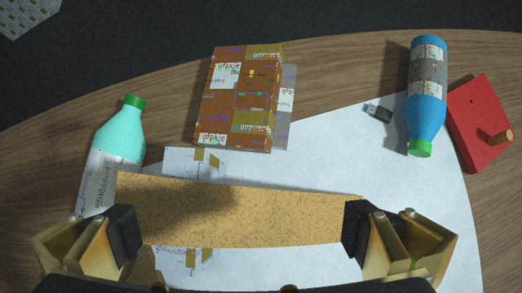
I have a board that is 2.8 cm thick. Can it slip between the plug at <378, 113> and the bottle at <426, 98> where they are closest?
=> No.
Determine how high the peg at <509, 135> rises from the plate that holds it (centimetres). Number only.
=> 4.1
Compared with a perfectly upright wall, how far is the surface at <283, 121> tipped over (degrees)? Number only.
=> 90
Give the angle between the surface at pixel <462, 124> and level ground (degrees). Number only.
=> 1
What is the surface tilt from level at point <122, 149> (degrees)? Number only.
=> 44
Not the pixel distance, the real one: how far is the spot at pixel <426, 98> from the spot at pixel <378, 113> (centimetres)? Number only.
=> 6.6
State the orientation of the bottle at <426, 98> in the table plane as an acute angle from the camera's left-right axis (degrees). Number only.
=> 71
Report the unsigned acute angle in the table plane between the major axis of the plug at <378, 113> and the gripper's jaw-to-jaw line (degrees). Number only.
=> 27
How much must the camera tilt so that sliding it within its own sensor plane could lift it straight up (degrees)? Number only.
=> 77
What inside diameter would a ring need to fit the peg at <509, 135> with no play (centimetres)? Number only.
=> 1.6
